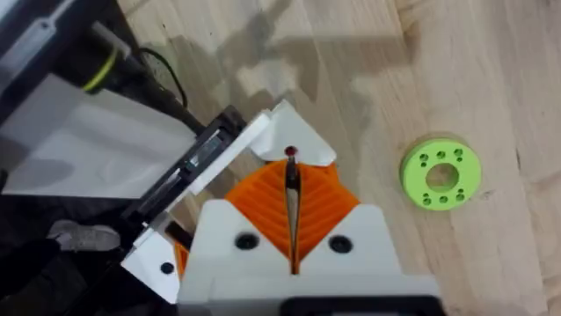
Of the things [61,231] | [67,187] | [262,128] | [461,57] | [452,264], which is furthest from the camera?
[61,231]

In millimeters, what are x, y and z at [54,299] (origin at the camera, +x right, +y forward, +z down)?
(-990, 1431, 622)

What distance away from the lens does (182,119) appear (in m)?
0.232

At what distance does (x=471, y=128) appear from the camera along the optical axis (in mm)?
378

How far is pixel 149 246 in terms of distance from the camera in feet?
0.793

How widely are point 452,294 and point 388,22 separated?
374 mm

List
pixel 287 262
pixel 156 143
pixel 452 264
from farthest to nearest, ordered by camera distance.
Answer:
pixel 452 264
pixel 156 143
pixel 287 262

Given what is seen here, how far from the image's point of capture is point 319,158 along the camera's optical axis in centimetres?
23.0

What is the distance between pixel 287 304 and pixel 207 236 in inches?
1.73

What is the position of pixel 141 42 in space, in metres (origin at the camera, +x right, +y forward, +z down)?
(-0.165, 0.381, -0.137)

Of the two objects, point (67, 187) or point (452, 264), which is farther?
point (452, 264)

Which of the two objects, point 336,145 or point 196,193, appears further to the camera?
point 336,145

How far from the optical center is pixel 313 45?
366mm

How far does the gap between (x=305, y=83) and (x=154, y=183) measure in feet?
0.747

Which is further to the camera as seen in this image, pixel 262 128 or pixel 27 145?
pixel 262 128

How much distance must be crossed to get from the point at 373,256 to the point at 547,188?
1.338 feet

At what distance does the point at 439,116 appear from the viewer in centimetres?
37.7

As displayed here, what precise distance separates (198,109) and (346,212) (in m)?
0.305

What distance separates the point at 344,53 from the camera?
0.365 meters

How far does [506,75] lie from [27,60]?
42.6cm

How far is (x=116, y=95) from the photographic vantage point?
16.1 centimetres

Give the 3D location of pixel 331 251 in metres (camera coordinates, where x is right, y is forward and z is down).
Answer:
(0.018, 0.116, 0.034)

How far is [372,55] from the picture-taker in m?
0.364
